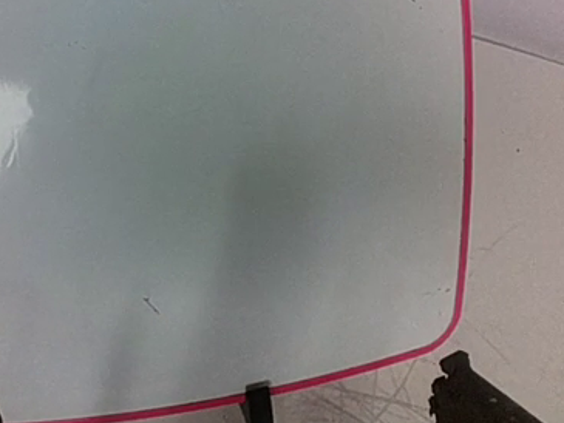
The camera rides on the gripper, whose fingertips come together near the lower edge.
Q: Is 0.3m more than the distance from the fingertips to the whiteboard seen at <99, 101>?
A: yes
